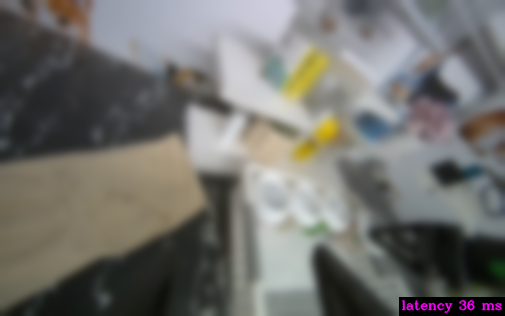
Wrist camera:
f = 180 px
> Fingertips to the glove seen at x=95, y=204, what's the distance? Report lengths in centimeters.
19.9 cm.
